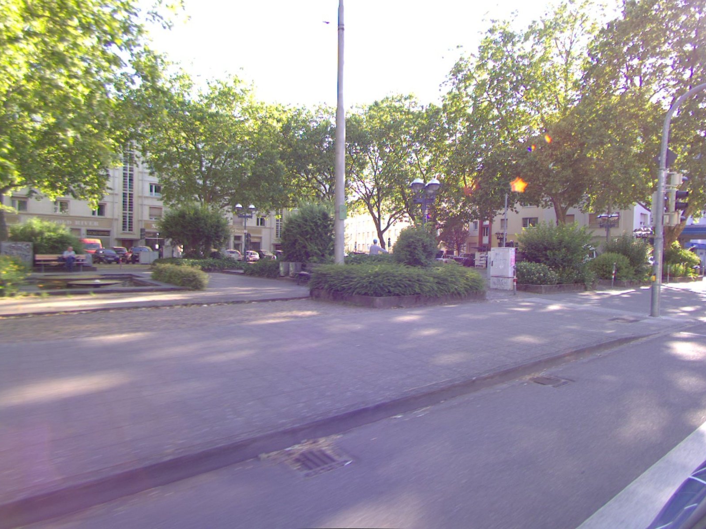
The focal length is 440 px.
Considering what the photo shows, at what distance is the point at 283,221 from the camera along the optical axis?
19.7 metres

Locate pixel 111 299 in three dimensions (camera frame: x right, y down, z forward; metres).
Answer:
(-5.72, 0.79, 10.37)

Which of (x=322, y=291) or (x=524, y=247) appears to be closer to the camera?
(x=322, y=291)

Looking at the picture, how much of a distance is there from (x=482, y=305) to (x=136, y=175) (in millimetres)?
55168

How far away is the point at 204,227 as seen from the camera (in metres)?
24.4

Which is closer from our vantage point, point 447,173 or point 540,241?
point 540,241

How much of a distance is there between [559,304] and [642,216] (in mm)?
47046

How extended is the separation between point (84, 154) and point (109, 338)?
3122cm

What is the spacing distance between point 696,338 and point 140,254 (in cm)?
3776

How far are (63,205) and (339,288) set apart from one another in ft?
187

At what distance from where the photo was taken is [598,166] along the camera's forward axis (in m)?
26.9

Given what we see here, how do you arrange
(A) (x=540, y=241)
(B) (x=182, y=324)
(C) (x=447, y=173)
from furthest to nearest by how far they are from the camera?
(C) (x=447, y=173) > (A) (x=540, y=241) > (B) (x=182, y=324)

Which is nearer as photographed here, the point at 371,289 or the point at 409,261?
the point at 371,289

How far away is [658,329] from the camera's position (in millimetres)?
8820

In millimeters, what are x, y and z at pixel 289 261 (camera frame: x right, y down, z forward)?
(-2785, -124, 19069)

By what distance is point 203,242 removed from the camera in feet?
85.0

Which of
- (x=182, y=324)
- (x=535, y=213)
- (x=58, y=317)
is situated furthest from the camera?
(x=535, y=213)

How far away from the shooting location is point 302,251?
61.4 ft

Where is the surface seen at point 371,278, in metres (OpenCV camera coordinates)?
(0.45, 0.33, 10.74)

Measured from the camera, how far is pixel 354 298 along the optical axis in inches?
443

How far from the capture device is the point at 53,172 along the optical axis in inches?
1242

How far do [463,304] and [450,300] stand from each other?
3.50 ft

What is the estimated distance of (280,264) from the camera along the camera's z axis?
19258mm
